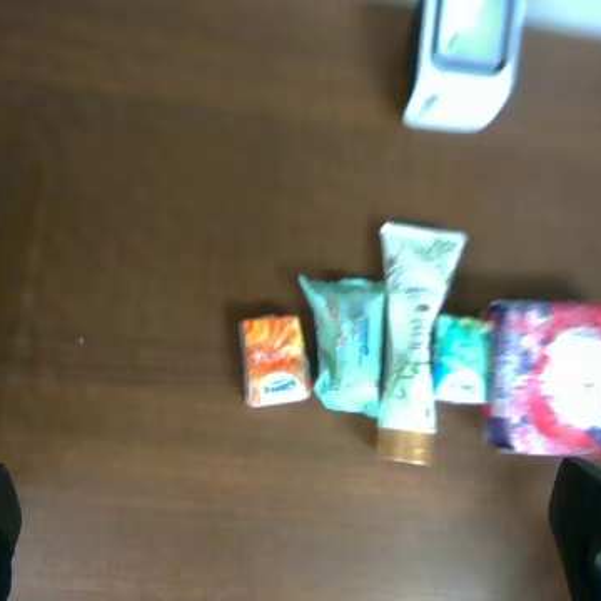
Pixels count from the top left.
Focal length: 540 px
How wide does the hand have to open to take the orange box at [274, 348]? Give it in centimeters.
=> ~5.4 cm.
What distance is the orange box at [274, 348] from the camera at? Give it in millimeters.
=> ~471 mm.
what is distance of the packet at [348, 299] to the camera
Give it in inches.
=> ~18.8 in.
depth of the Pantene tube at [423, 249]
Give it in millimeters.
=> ~499 mm.
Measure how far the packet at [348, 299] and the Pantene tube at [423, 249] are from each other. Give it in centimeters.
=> ~8.8 cm.
